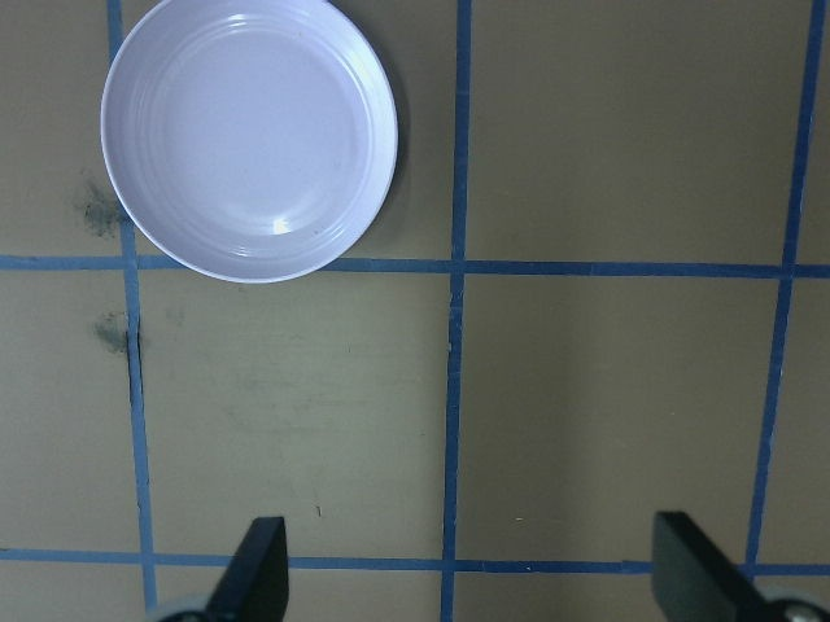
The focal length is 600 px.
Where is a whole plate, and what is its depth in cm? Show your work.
Location: (249, 128)
Endpoints: (103, 141), (396, 141)
Apparent span = 396 - 103 = 293 px
True span ~ 19.7 cm
Distance from the camera = focal length * true span / apparent span = 600 * 19.7 / 293 = 40.3 cm
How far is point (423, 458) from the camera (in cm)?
46.1
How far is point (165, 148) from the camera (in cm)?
41.8
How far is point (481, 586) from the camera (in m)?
0.478
